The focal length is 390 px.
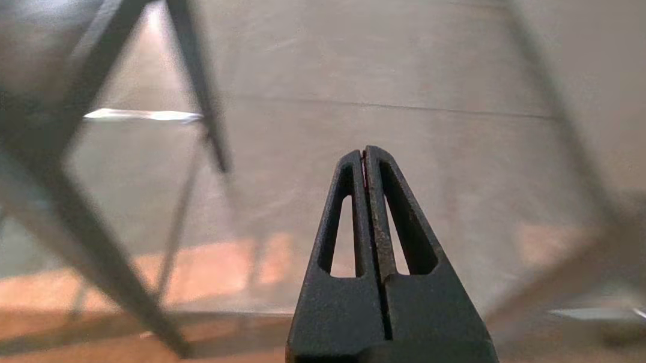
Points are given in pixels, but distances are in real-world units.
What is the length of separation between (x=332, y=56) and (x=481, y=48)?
527mm

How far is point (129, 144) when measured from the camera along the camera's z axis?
978 millimetres

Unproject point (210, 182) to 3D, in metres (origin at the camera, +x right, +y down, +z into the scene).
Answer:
(-0.268, 0.003, 0.938)

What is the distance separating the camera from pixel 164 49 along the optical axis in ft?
3.938

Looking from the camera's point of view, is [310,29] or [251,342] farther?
[310,29]

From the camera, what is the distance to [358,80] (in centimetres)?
117.9

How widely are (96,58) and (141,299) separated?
29.4 centimetres

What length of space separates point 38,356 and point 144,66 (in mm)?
790

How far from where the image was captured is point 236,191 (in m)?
0.930

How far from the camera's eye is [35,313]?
0.739m

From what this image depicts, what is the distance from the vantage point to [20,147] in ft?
0.844

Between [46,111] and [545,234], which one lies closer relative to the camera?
[46,111]

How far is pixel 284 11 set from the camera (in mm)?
1353

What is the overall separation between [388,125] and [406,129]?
2.06 inches

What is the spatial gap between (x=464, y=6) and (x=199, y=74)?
1.199 meters

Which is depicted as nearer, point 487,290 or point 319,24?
point 487,290

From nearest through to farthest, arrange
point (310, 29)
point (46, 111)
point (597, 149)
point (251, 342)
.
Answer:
point (46, 111)
point (251, 342)
point (597, 149)
point (310, 29)

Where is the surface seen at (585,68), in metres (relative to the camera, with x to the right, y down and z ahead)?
(0.701, -0.301, 0.991)

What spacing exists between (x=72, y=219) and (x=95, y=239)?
4.4 cm

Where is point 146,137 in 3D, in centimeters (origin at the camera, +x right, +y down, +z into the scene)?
(-44.9, -11.4, 99.8)

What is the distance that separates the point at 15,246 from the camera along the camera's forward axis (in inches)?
31.76

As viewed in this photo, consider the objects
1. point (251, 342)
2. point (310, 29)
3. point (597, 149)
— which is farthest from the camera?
point (310, 29)

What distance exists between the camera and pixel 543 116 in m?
1.145
